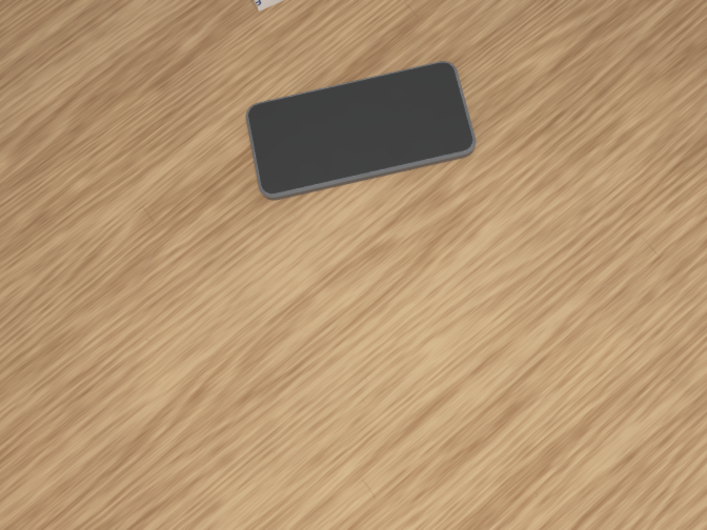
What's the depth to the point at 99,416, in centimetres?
51.6cm
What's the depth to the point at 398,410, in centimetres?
50.0cm
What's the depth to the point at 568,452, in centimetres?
48.4cm
